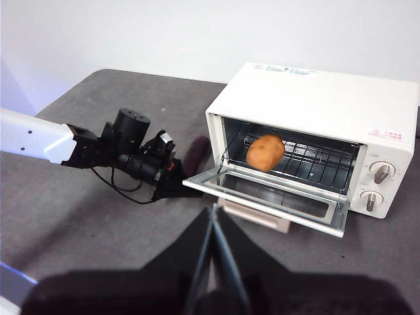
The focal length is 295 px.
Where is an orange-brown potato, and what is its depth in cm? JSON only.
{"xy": [265, 152], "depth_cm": 56.9}
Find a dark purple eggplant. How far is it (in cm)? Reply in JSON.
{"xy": [195, 152], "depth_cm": 74.5}
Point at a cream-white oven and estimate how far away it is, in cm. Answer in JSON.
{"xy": [316, 92], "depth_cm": 58.6}
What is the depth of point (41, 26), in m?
1.178
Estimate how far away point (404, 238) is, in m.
0.565
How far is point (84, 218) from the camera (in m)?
0.675
